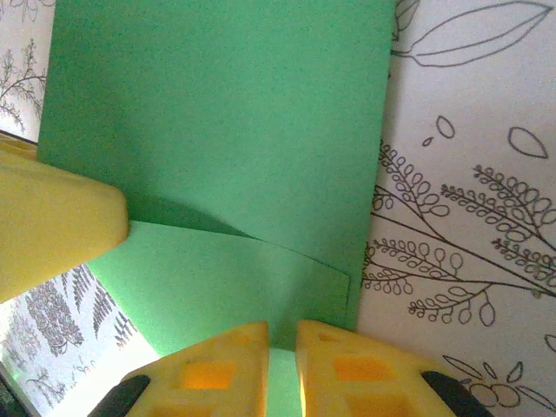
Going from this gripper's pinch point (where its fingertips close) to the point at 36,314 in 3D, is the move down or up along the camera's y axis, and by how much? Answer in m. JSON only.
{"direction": "down", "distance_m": 0.035}

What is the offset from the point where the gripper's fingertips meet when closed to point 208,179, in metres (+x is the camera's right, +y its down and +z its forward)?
(-0.021, -0.044, 0.001)

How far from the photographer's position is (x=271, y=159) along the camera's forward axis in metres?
0.084

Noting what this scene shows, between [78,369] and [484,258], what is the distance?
8.79 inches

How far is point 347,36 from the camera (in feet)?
0.226

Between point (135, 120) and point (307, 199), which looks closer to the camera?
point (307, 199)

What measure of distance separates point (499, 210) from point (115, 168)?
10.5 centimetres

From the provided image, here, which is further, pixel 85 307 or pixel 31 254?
pixel 85 307

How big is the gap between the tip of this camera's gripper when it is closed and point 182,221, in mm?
44

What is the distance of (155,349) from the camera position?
0.115 m

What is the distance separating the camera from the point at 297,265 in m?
0.085

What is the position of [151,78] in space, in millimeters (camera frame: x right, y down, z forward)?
(-37, -38, 98)

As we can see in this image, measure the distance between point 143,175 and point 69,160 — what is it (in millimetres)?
33

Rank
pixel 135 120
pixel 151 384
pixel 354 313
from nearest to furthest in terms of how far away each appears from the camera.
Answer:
pixel 151 384, pixel 354 313, pixel 135 120

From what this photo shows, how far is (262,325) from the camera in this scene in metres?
0.085

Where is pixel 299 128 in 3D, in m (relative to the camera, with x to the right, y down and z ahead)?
(0.004, -0.018, 0.078)

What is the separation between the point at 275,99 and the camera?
0.264 feet

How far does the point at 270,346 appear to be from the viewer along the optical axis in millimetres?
94

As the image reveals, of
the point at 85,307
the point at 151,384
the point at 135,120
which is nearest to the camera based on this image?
the point at 151,384

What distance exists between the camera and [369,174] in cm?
7.2

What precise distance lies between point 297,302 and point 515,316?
0.047 meters

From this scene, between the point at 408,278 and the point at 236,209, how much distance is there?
0.151 feet

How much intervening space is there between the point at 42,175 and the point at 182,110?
1.49 inches

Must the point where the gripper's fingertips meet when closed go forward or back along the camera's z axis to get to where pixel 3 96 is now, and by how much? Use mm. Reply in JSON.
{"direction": "forward", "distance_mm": 84}

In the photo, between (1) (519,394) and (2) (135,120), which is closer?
(1) (519,394)

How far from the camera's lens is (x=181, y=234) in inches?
3.93

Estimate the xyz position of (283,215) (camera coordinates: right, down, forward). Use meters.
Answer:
(0.001, 0.002, 0.085)
